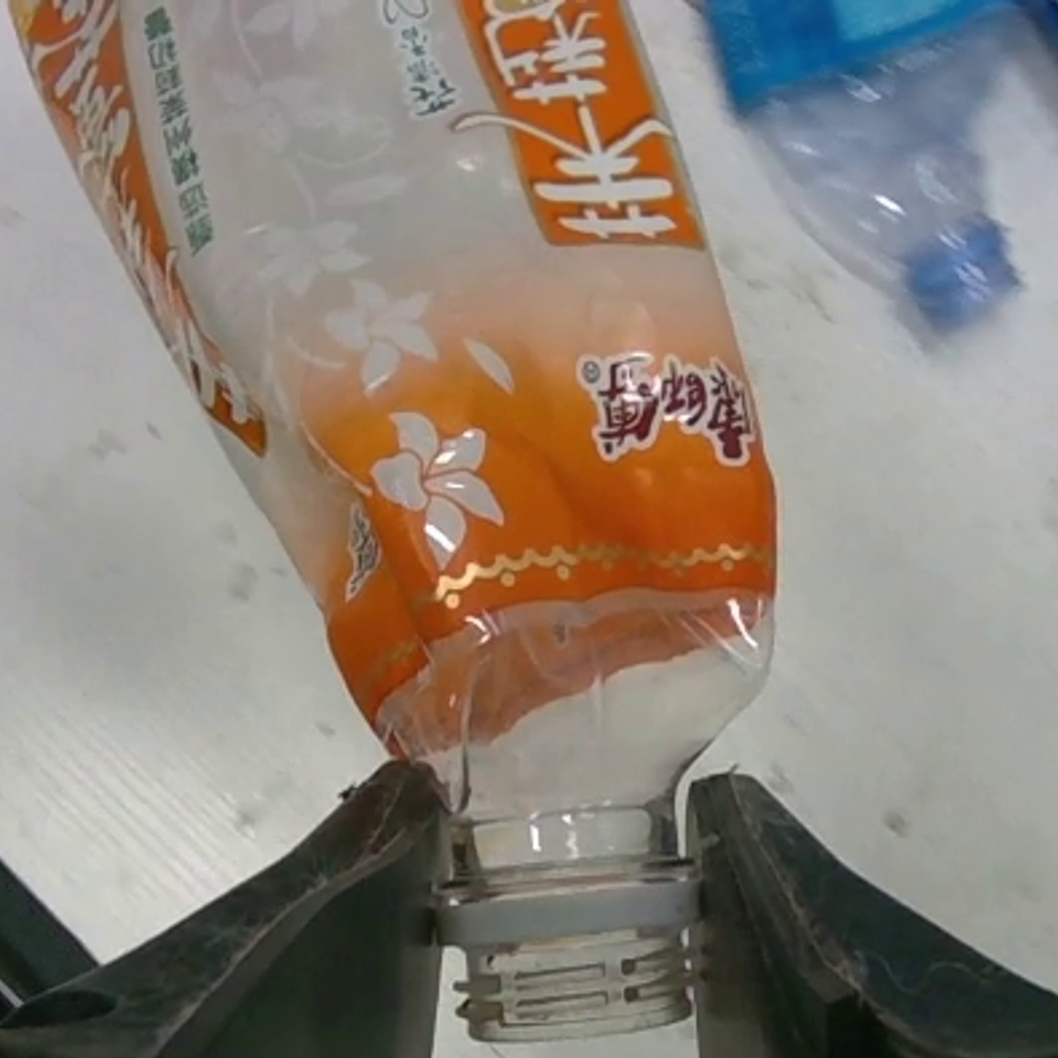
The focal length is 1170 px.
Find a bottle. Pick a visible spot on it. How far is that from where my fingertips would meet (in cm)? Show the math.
Where the fingertips would meet: pixel (565, 784), depth: about 14.9 cm
Bottle: pixel (381, 172), depth: about 13.3 cm
Forward = object depth - fingertip depth = 13.3 - 14.9 = -1.6 cm
Right of the fingertips: about -2.1 cm
Down from the fingertips: about -7.2 cm
Total distance = sqrt(forward^2 + right^2 + down^2) = sqrt((-1.6)^2 + (-2.1)^2 + (-7.2)^2) = 7.7 cm
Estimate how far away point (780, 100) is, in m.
0.365
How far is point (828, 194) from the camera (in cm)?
36.5
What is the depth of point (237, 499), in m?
0.358
